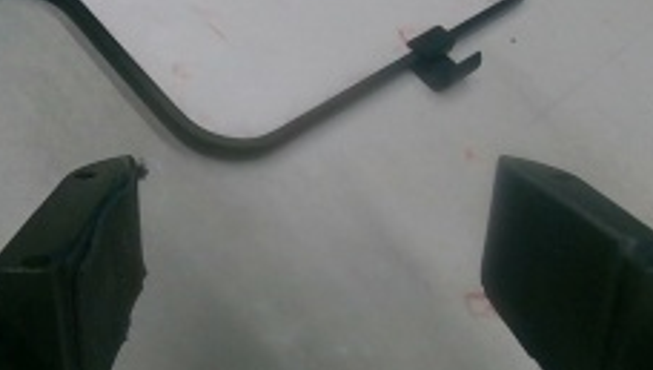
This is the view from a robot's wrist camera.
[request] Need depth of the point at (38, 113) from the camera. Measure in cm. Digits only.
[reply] 14.2
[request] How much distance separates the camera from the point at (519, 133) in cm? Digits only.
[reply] 19.6
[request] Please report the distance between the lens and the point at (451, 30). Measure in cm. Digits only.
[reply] 20.6
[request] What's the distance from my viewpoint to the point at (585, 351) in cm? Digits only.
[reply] 8.4
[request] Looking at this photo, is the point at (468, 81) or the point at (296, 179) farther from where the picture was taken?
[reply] point at (468, 81)
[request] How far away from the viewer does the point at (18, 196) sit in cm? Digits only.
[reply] 13.0
